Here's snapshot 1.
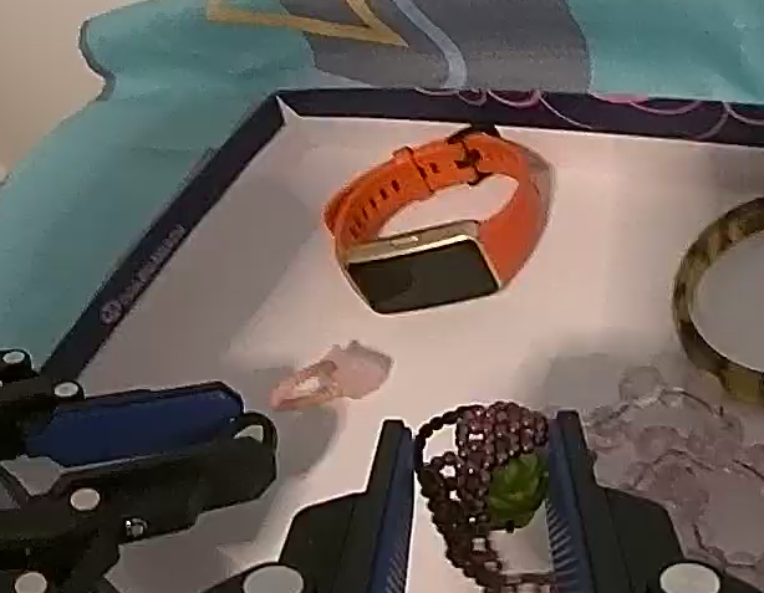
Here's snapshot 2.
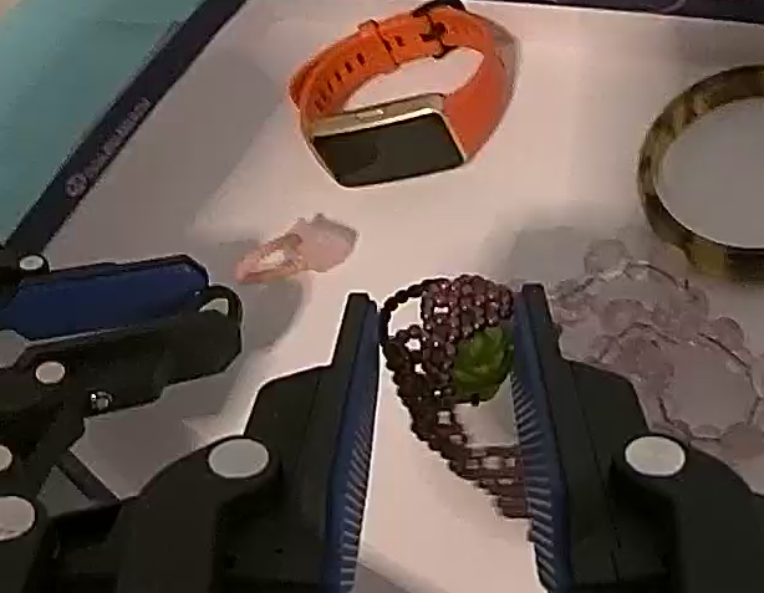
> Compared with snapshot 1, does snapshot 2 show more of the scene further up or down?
Down
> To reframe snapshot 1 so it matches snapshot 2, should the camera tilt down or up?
Down
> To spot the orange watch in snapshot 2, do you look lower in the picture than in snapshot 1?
No
